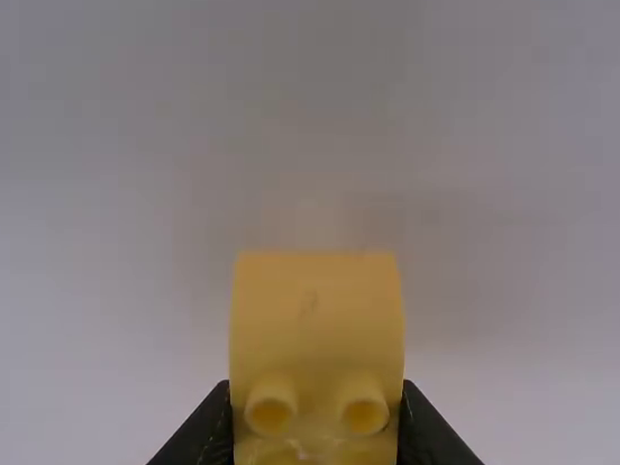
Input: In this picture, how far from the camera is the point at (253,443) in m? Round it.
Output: 0.08 m
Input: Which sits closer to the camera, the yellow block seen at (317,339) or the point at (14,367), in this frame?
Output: The yellow block seen at (317,339)
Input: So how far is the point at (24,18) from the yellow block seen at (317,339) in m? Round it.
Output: 0.09 m
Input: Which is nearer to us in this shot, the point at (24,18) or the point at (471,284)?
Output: The point at (24,18)
